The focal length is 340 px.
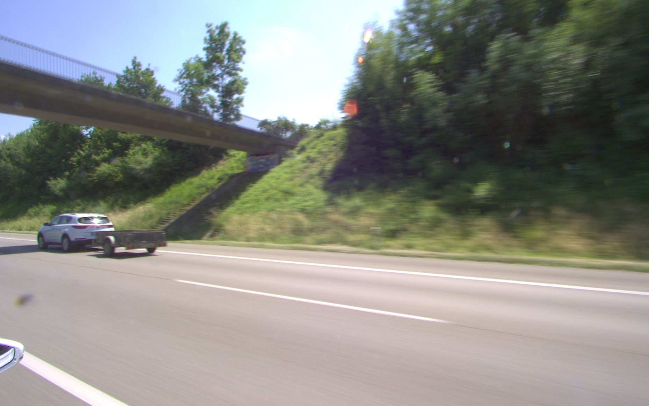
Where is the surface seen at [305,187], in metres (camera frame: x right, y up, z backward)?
(-1.36, 1.02, -24.64)

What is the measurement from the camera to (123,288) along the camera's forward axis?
290 inches

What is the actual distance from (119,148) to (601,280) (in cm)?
4756

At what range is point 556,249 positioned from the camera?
12868 mm

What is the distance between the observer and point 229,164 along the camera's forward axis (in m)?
37.0

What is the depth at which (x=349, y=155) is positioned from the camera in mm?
27115

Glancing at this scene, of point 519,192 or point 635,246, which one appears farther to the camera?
point 519,192

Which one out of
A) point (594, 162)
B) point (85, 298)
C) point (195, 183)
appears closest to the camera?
point (85, 298)

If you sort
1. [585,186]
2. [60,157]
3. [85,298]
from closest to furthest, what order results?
[85,298] → [585,186] → [60,157]

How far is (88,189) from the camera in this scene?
44.0 metres

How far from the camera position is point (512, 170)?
17129mm

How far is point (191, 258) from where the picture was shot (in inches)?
488

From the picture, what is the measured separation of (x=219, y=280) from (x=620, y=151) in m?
18.7

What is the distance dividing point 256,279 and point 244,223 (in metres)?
14.7

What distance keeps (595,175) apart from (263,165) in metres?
26.1

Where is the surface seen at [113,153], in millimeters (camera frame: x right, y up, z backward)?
(-25762, 5809, -42235)

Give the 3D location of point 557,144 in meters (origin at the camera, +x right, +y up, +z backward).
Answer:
(11.52, 2.76, -16.97)

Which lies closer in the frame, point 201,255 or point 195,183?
point 201,255

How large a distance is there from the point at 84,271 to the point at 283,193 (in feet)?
54.1

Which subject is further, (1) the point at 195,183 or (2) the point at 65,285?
(1) the point at 195,183

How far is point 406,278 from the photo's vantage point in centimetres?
837

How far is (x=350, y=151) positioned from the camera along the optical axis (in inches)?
982

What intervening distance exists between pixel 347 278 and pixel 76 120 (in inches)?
730
